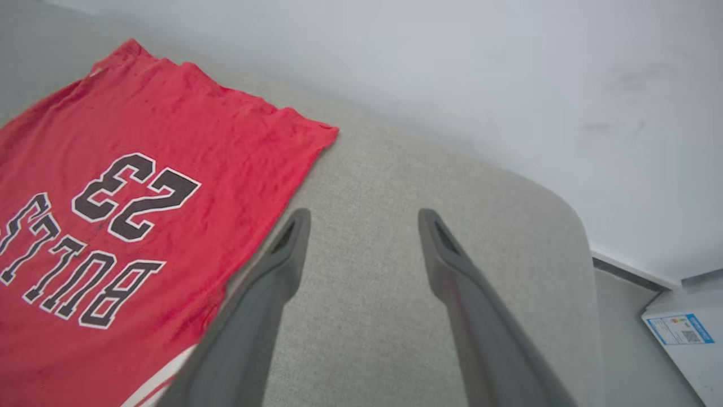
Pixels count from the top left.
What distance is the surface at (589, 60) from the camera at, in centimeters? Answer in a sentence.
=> From the viewpoint of this photo, the surface at (589, 60) is 38.8cm away.
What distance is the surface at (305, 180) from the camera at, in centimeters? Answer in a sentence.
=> From the viewpoint of this photo, the surface at (305, 180) is 31.5cm away.
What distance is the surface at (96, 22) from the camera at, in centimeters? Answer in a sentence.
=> From the viewpoint of this photo, the surface at (96, 22) is 42.5cm away.
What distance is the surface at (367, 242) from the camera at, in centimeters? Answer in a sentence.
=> From the viewpoint of this photo, the surface at (367, 242) is 29.0cm away.
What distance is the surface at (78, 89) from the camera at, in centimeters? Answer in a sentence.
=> From the viewpoint of this photo, the surface at (78, 89) is 32.4cm away.
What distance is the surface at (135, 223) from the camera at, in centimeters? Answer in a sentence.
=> From the viewpoint of this photo, the surface at (135, 223) is 25.6cm away.
